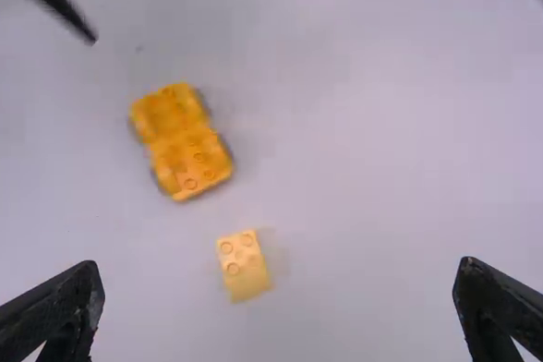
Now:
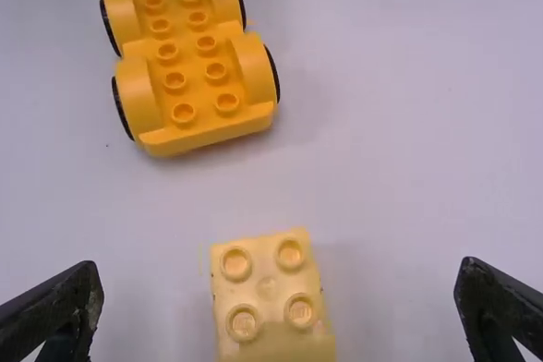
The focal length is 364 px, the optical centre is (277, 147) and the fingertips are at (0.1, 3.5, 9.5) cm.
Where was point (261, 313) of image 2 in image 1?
[238, 264]
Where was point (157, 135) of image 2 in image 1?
[179, 194]
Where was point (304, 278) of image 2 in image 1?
[253, 248]
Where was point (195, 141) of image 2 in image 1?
[197, 193]
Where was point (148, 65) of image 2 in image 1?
[165, 158]
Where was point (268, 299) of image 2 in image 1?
[240, 258]
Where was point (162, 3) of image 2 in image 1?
[161, 114]
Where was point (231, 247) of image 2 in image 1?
[223, 241]
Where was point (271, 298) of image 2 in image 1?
[241, 258]
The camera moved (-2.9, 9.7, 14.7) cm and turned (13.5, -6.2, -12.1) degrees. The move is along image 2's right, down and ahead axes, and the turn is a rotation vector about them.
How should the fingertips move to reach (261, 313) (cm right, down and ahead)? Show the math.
Same point in image 1: (238, 264)
Lens distortion: too large to triangulate
Depth by eye ≈ 9.8 cm
Right of the camera = (x − centre x) × depth / focal length = (261 − 277) × 9.8 / 364 = -0.4 cm
Down from the camera = (y − centre y) × depth / focal length = (313 − 147) × 9.8 / 364 = 4.5 cm
From the fingertips = (right, down, depth) − fingertips = (-0.4, 4.5, 9.8) − (0.1, 3.5, 9.5) = (-0.5, 1.0, 0.3) cm
Between the fingers? maybe
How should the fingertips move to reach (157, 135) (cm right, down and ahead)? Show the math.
Same point in image 1: (179, 194)
Lens distortion: small
Corrected for the turn = (179, 194) rotated by (-13.5, 6.2, 12.1) degrees = (199, 264)
Shift in y = 264 − 135 = 129 px
Pixels from centre = 264 − 147 = 117 px
Depth = (focal length × move down − pixels from centre × move ahead) / shift = (364 × 9.7 − 117 × 14.7) / 129 = (3530.8 − 1719.9) / 129 = 1810.9 / 129 = 14.0 cm
Right of the camera = (x − centre x) × depth / focal length = (157 − 277) × 14.0 / 364 = -4.6 cm
Down from the camera = (y − centre y) × depth / focal length = (135 − 147) × 14.0 / 364 = -0.5 cm
From the fingertips = (right, down, depth) − fingertips = (-4.6, -0.5, 14.0) − (0.1, 3.5, 9.5) = (-4.7, -4.0, 4.5) cm
Between the fingers? no
